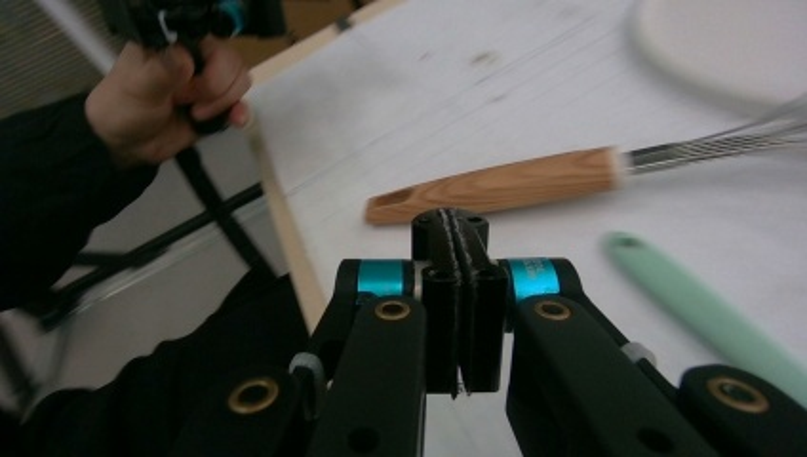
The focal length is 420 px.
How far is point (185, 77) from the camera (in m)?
0.26
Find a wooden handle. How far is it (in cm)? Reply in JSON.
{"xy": [575, 174], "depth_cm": 17.3}
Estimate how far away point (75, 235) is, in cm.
31.2
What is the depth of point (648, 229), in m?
0.17
